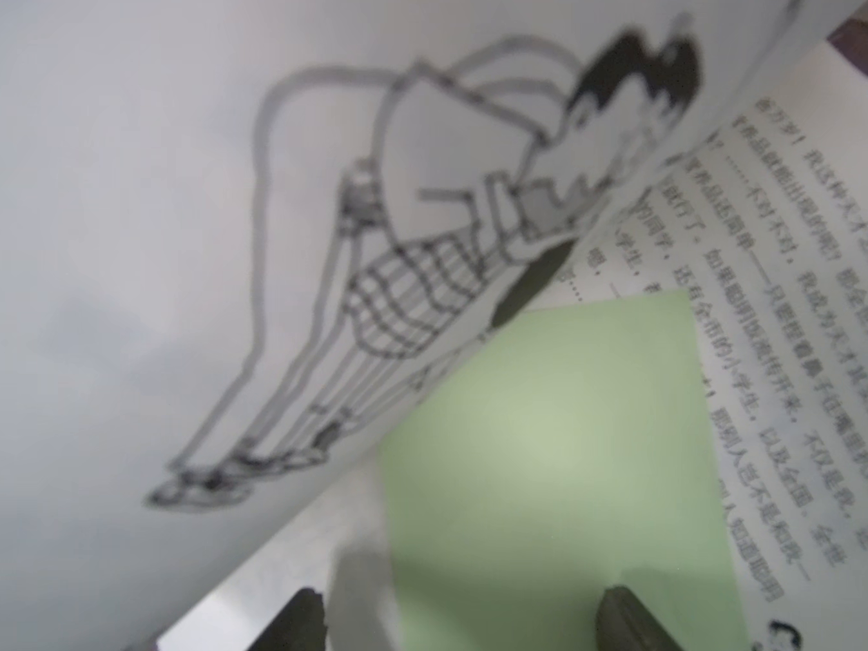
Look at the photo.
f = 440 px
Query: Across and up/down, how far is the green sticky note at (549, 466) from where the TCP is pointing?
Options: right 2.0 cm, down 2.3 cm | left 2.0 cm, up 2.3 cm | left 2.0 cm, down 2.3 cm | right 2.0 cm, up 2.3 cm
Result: right 2.0 cm, up 2.3 cm
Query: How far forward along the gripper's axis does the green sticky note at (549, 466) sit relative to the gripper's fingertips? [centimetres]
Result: 1.8 cm
